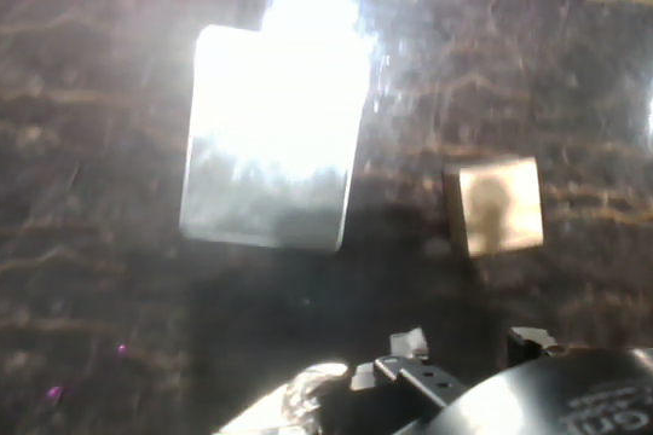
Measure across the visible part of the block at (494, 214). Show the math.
Actual span ≈ 5.5 cm
Opposite edges: (488, 162), (499, 251)
Apparent span = sqrt((499 - 488)^2 + (251 - 162)^2) = 90 px
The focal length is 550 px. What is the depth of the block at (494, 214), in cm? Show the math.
Depth = focal length * actual span / apparent span = 550 * 5.5 / 90 = 33.6 cm
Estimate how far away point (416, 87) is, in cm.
37.0
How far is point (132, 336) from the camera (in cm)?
37.1
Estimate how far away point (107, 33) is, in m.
0.344
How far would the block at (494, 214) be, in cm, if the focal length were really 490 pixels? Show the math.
Depth = focal length * actual span / apparent span = 490 * 5.5 / 90 = 29.9 cm
